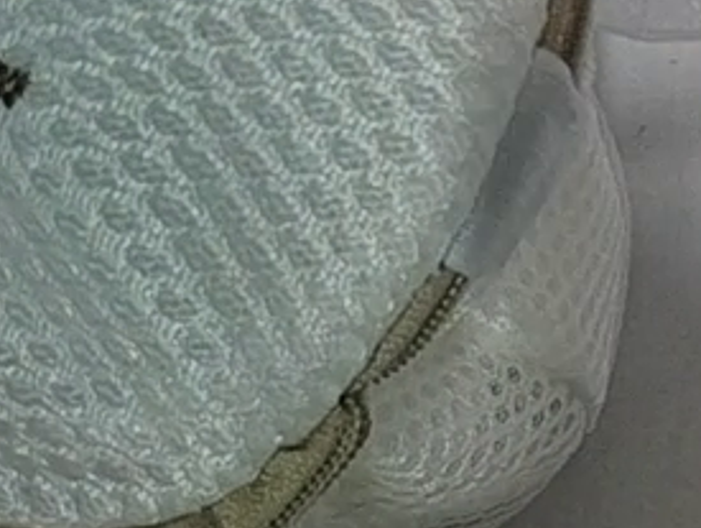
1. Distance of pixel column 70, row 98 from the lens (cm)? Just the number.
8.5
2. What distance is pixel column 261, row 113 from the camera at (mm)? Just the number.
85
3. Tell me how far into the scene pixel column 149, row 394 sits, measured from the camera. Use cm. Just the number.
8.1
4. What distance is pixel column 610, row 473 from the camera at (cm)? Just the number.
18.0
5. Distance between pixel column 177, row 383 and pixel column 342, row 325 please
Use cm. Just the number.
1.7
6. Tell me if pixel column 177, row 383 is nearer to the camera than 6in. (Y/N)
Y.
